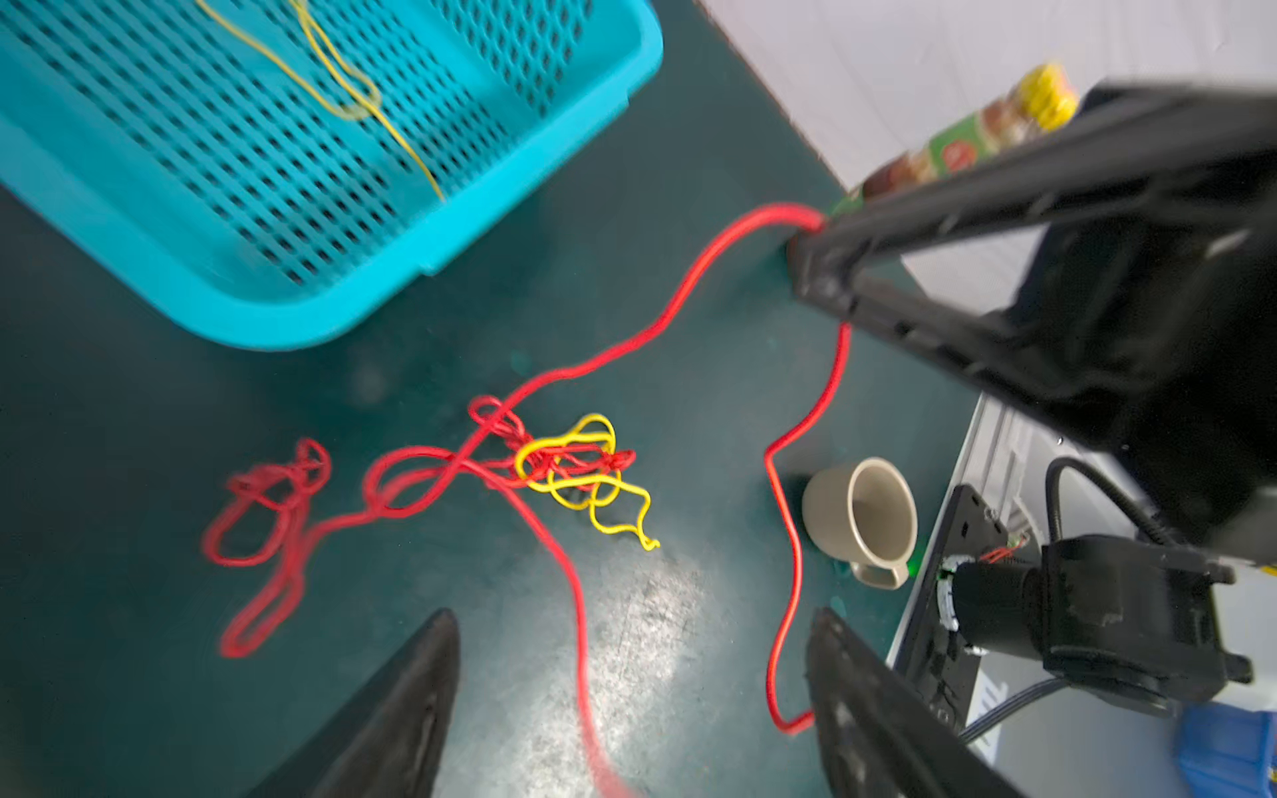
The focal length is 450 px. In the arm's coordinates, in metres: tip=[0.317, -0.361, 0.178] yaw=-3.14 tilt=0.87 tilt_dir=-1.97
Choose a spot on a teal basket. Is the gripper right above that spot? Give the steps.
Teal basket: at (259, 211)
Going straight down, the gripper lands at: (493, 580)
Offset right in the image ≈ -0.136 m
Offset up in the image ≈ 0.173 m
Image right, in the arm's axes = (cos(yaw), sin(yaw)) = (cos(-3.14), sin(-3.14)) = (-1.000, -0.002)
Image up, in the arm's axes = (-sin(yaw), cos(yaw)) = (0.002, -1.000)
Move = offset right × image right + offset up × image up = -0.136 × (-1.000, -0.002) + 0.173 × (0.002, -1.000) = (0.136, -0.173) m
Target = tip + move = (0.317, -0.361) + (0.136, -0.173) = (0.453, -0.534) m
Length of the move = √(0.136² + (-0.173)²) = 0.220 m
Lined up (within 0.02 m)? 0.220 ≥ 0.02, so no
